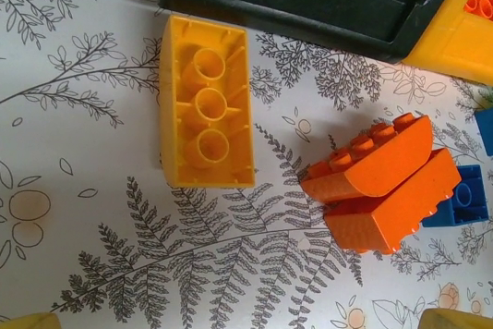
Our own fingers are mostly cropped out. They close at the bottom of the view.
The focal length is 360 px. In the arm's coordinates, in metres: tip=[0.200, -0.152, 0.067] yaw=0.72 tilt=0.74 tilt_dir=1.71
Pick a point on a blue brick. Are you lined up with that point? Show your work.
Blue brick: at (464, 194)
Spot straight below the gripper: (176, 301)
Offset right in the picture ≈ 0.157 m
Offset up in the picture ≈ 0.049 m
Picture right, in the arm's axes = (cos(yaw), sin(yaw)) = (cos(0.72), sin(0.72)) = (0.752, 0.659)
Picture up, in the arm's axes = (-sin(yaw), cos(yaw)) = (-0.659, 0.752)
Move = offset right × picture right + offset up × picture up = 0.157 × (0.752, 0.659) + 0.049 × (-0.659, 0.752) = (0.086, 0.140) m
New position = tip + move = (0.200, -0.152) + (0.086, 0.140) = (0.286, -0.012) m
Length of the move = √(0.086² + 0.140²) = 0.164 m
Lined up (within 0.02 m)? 0.164 ≥ 0.02, so no
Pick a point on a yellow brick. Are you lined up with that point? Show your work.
Yellow brick: at (206, 113)
Spot straight below the gripper: (176, 301)
Offset right in the picture ≈ 0.005 m
Offset up in the picture ≈ 0.073 m
Picture right, in the arm's axes = (cos(yaw), sin(yaw)) = (cos(0.72), sin(0.72)) = (0.752, 0.659)
Picture up, in the arm's axes = (-sin(yaw), cos(yaw)) = (-0.659, 0.752)
Move = offset right × picture right + offset up × picture up = 0.005 × (0.752, 0.659) + 0.073 × (-0.659, 0.752) = (-0.044, 0.058) m
New position = tip + move = (0.200, -0.152) + (-0.044, 0.058) = (0.156, -0.094) m
Length of the move = √((-0.044)² + 0.058²) = 0.073 m
Lined up (within 0.02 m)? 0.073 ≥ 0.02, so no
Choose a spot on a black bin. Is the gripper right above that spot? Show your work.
Black bin: at (304, 15)
Spot straight below the gripper: (176, 301)
Offset right in the picture ≈ 0.040 m
Offset up in the picture ≈ 0.112 m
Picture right, in the arm's axes = (cos(yaw), sin(yaw)) = (cos(0.72), sin(0.72)) = (0.752, 0.659)
Picture up, in the arm's axes = (-sin(yaw), cos(yaw)) = (-0.659, 0.752)
Move = offset right × picture right + offset up × picture up = 0.040 × (0.752, 0.659) + 0.112 × (-0.659, 0.752) = (-0.044, 0.111) m
New position = tip + move = (0.200, -0.152) + (-0.044, 0.111) = (0.156, -0.041) m
Length of the move = √((-0.044)² + 0.111²) = 0.119 m
Lined up (within 0.02 m)? 0.119 ≥ 0.02, so no
